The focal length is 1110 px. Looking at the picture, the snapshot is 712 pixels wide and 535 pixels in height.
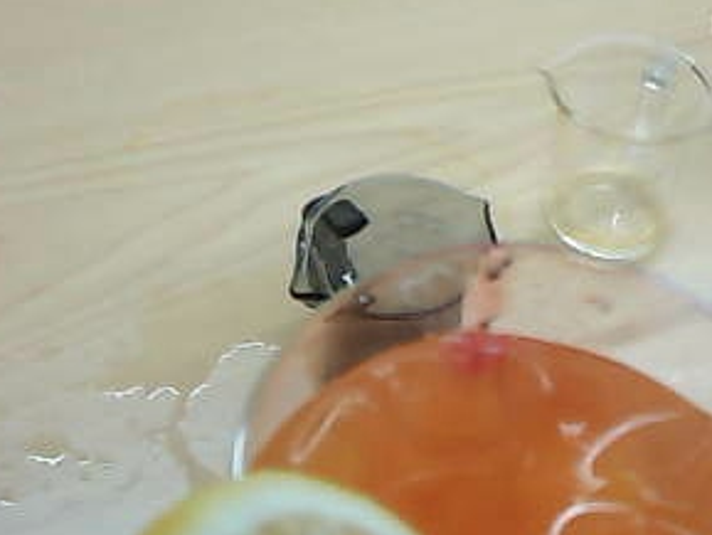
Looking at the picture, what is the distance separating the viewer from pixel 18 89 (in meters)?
0.477

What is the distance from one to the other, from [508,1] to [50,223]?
23.0 centimetres

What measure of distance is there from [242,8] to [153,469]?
0.784 feet

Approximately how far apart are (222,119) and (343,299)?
0.507ft

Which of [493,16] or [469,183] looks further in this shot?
[493,16]

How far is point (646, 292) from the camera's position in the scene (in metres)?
0.399

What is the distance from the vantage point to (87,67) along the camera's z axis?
48.7 cm

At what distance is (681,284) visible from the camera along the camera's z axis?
40.3 centimetres

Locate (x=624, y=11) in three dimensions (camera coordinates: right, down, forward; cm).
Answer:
(12.5, -12.0, 52.1)

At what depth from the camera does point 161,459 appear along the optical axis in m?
0.356

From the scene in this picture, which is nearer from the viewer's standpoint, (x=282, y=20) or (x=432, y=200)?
(x=432, y=200)

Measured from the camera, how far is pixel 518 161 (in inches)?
17.72

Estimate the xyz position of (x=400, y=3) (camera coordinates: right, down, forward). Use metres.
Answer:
(0.021, -0.119, 0.521)

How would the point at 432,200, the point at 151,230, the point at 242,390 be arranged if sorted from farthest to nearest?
1. the point at 151,230
2. the point at 242,390
3. the point at 432,200

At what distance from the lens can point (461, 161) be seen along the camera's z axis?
0.450m

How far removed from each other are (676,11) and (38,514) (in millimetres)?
358

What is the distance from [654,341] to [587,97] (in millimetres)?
134

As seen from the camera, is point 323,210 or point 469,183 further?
point 469,183

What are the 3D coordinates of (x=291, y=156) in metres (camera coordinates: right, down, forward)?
(-0.024, -0.043, 0.451)

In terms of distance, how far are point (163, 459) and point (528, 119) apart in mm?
210

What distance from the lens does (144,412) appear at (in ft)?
1.208

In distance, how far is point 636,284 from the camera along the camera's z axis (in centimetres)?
40.2

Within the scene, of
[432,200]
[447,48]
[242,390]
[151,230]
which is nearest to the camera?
[432,200]
